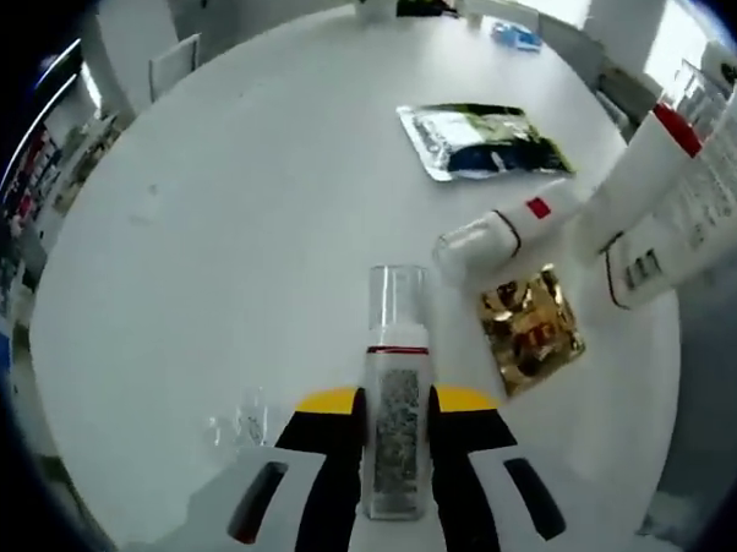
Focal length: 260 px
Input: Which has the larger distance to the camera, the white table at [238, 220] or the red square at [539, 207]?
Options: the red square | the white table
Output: the white table
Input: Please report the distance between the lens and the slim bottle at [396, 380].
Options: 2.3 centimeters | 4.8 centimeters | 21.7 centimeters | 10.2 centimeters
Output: 10.2 centimeters
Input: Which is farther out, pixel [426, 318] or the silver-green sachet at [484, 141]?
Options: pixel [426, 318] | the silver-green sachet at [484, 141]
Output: the silver-green sachet at [484, 141]
